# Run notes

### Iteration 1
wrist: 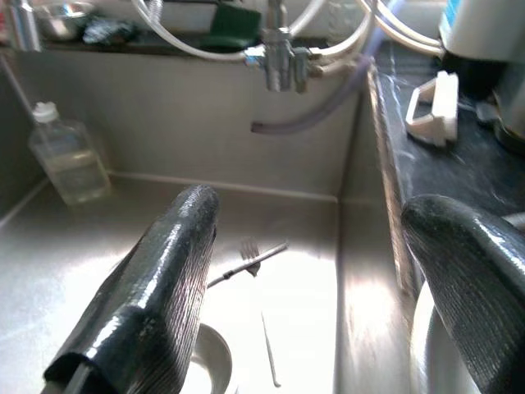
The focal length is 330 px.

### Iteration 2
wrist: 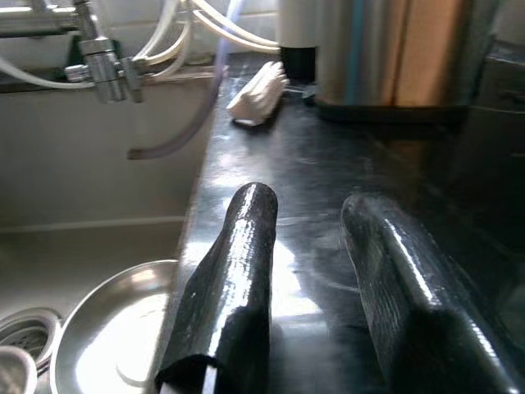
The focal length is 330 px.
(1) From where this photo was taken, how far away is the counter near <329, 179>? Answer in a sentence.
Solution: Its depth is about 0.181 metres.
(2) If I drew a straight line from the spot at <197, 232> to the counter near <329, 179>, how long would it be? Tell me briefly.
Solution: Somewhere around 0.076 metres.
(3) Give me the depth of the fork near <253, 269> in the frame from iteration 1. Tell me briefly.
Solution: Maybe 0.438 metres.
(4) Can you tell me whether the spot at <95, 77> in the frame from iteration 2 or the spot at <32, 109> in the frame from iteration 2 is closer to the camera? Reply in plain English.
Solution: Should be the spot at <95, 77> in the frame from iteration 2.
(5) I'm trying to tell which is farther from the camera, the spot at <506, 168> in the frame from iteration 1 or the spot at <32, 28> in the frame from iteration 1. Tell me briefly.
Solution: Farther: the spot at <32, 28> in the frame from iteration 1
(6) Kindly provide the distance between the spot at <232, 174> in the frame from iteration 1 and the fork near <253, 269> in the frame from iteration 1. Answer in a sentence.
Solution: It's about 0.172 metres.
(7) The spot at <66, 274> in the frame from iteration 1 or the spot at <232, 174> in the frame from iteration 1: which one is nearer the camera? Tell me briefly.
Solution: The spot at <66, 274> in the frame from iteration 1.
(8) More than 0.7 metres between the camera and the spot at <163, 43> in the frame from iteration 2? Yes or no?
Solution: No.
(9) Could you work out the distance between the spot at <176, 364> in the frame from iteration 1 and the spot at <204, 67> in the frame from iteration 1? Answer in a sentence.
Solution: That's roughly 0.417 metres.
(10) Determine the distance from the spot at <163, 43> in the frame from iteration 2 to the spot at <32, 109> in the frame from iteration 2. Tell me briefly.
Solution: Approximately 0.188 metres.
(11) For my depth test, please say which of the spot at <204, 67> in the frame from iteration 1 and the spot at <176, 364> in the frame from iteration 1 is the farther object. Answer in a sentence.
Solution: The farther one is the spot at <204, 67> in the frame from iteration 1.
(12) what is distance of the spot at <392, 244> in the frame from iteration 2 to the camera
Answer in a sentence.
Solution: The camera is 0.068 metres from the spot at <392, 244> in the frame from iteration 2.
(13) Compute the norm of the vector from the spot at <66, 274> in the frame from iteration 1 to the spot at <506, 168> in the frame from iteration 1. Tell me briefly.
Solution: Close to 0.501 metres.
